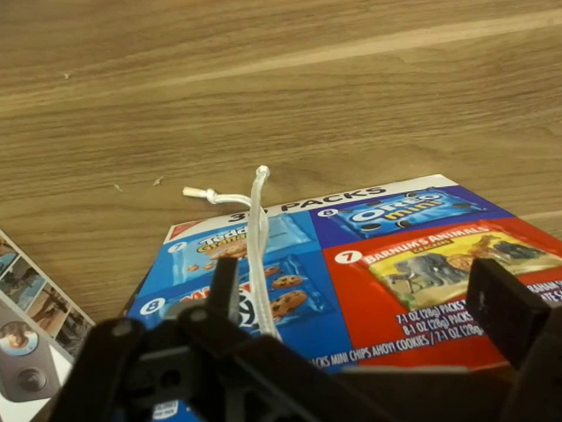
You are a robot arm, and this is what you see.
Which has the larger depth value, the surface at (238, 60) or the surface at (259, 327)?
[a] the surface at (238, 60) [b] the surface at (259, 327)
a
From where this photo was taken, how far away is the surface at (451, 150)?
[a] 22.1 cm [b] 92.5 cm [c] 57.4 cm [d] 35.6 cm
d
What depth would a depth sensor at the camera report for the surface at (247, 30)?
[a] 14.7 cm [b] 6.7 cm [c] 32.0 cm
c
